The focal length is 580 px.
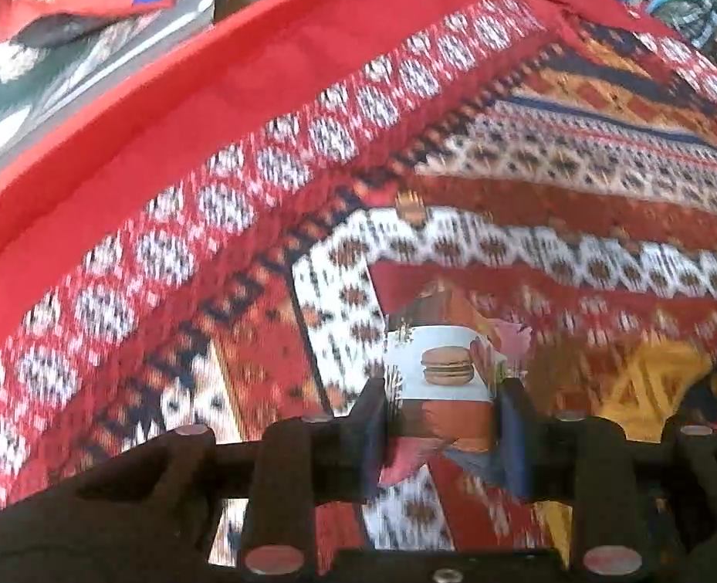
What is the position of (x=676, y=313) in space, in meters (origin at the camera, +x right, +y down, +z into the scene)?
(0.185, 0.015, 0.301)

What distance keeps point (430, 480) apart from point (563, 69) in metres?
0.312

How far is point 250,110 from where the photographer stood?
29.9 centimetres

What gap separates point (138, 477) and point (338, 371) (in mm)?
178

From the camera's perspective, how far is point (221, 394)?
248 millimetres

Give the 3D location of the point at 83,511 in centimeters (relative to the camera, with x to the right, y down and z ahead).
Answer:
(-3.9, 3.0, 6.9)

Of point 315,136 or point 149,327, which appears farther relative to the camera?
point 315,136

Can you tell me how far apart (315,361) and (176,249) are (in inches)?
3.29

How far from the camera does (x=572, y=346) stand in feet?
0.929

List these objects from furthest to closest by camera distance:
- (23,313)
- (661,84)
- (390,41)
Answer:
(661,84) > (390,41) > (23,313)

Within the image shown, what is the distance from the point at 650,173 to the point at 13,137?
39.3 cm

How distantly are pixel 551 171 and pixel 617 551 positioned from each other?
31.1 cm

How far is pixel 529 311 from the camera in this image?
0.289 m

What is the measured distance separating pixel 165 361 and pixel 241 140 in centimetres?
11.8

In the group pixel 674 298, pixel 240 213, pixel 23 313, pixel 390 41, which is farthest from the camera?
pixel 390 41

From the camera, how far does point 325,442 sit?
0.331ft

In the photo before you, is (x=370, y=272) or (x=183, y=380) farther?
(x=370, y=272)

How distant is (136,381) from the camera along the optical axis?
242mm

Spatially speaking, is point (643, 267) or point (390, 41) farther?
point (390, 41)

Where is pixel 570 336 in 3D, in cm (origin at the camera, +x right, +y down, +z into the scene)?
(11.0, 2.4, 28.5)

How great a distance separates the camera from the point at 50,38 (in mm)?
267

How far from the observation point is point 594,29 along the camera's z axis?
42.4 centimetres

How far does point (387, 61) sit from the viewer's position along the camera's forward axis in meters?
0.336
